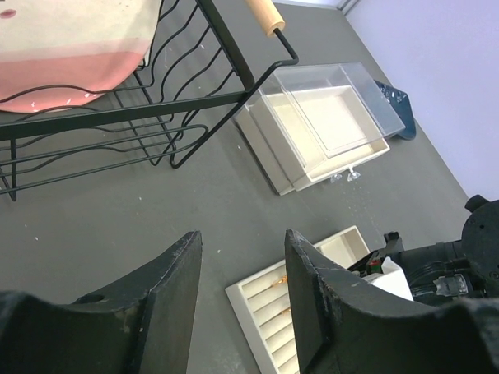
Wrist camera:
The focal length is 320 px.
Input: With respect to the gripper, is the dish near (86,44) located on the left or on the right?
Output: left
